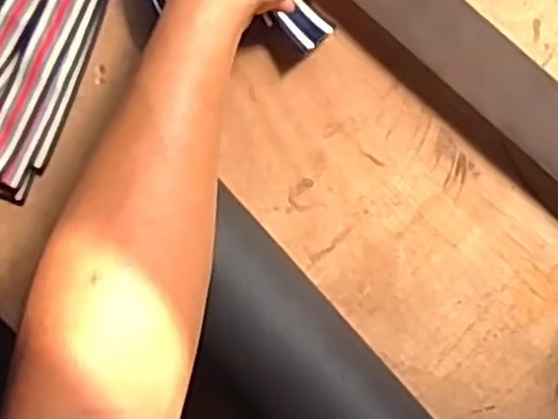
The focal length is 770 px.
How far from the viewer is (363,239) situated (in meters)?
0.52

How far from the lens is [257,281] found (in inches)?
18.77

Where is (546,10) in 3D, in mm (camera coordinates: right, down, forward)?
(175, -130, 485)

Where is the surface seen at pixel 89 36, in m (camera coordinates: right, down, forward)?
(-0.131, -0.123, 0.559)

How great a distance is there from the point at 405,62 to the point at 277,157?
0.356 ft

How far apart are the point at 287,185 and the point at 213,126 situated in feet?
0.44

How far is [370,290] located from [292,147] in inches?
4.33

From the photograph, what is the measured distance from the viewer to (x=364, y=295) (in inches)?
20.53

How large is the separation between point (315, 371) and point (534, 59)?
0.794 ft

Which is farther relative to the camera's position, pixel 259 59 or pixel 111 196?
pixel 259 59

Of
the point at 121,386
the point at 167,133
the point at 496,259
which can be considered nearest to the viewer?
the point at 121,386

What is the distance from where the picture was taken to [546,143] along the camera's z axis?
0.47 metres

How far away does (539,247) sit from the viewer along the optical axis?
19.35 inches

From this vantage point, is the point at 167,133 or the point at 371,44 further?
the point at 371,44

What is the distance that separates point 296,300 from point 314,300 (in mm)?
14

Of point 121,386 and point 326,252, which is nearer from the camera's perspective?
point 121,386

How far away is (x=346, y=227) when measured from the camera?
526 millimetres

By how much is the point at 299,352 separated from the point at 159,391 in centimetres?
11.0

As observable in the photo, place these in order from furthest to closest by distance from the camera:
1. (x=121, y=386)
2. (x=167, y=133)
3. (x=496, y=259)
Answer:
(x=496, y=259) > (x=167, y=133) > (x=121, y=386)

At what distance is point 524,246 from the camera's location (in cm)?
49.4

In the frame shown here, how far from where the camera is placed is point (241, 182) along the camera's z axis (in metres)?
0.54

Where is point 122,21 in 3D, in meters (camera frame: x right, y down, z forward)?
(-0.109, -0.133, 0.558)

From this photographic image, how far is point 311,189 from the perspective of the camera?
0.53 m
